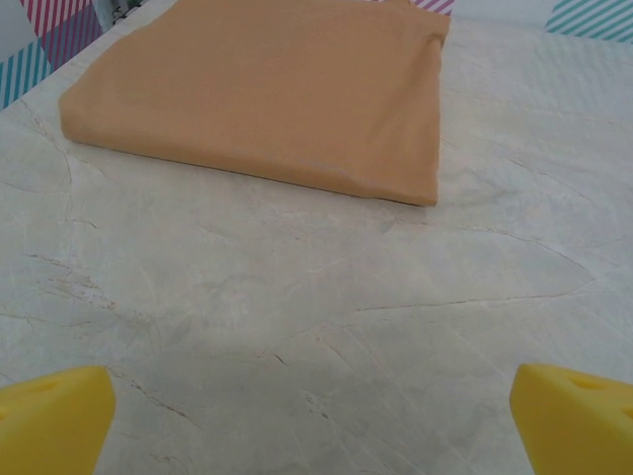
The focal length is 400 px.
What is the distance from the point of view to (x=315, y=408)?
147 mm

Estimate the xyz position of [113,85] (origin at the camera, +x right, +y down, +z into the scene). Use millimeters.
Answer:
(-124, -93, 239)

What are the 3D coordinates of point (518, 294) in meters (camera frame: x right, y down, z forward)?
(0.093, 0.026, 0.185)

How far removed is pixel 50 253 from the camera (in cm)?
18.5

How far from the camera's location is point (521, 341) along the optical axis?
0.169 meters

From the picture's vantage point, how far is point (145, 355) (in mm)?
156

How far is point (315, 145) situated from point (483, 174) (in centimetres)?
10.2

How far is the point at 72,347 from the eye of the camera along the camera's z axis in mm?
156

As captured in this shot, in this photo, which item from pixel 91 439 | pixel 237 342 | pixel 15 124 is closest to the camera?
pixel 91 439

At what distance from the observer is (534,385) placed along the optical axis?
8.6 centimetres

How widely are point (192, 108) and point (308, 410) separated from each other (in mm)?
181

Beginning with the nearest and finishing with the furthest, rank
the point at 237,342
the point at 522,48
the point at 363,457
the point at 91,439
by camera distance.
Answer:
the point at 91,439 → the point at 363,457 → the point at 237,342 → the point at 522,48

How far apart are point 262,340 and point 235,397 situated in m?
0.025

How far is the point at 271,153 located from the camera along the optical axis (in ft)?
0.714

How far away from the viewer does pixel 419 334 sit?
6.65 inches

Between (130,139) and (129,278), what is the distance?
0.287 feet

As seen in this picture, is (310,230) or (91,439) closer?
(91,439)

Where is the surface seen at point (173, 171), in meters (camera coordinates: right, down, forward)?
(-0.082, -0.038, 0.225)

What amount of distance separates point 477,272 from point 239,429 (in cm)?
12.7

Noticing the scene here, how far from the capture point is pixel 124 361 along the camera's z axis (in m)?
0.154

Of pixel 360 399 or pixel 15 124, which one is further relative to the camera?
pixel 15 124

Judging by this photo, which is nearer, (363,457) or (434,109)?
(363,457)

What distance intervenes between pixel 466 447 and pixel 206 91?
0.231 metres
